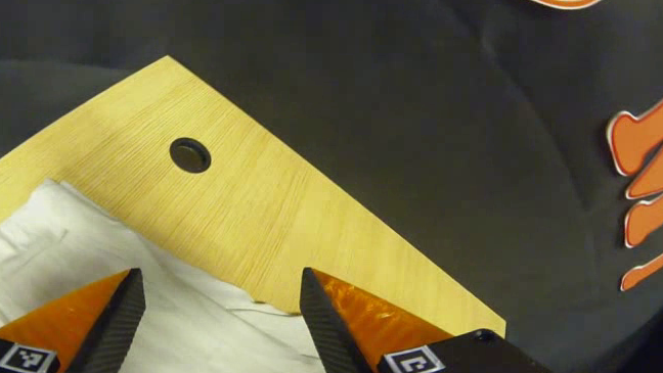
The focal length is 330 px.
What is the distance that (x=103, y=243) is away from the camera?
0.792ft

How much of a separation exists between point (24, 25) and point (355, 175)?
21.59 inches

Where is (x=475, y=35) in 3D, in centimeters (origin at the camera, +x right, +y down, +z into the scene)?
(17.0, -16.9, 29.6)

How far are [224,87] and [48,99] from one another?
299 mm

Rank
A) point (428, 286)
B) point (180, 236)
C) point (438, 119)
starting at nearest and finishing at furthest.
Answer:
point (180, 236)
point (438, 119)
point (428, 286)

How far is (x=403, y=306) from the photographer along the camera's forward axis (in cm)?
51.5

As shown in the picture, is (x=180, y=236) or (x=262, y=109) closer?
(x=180, y=236)

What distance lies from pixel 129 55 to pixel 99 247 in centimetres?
34.2

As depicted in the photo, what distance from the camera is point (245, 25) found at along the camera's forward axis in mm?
342

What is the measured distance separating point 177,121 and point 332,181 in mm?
255

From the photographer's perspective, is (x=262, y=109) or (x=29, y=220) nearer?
(x=29, y=220)

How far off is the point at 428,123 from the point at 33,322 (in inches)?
16.39

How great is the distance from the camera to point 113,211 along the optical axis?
270mm

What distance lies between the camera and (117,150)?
306 mm

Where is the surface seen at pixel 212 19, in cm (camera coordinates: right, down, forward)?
(-13.8, -24.0, 34.3)

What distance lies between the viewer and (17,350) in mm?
48

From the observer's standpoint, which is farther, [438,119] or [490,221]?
[490,221]

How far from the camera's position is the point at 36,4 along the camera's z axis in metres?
0.224

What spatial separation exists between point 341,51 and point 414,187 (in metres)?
0.245

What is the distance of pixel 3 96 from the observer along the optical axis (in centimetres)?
28.9

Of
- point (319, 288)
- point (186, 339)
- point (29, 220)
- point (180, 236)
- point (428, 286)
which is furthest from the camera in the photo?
point (428, 286)

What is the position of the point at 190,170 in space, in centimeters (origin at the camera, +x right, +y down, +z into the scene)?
(-16.8, -2.1, 36.6)

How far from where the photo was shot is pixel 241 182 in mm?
414
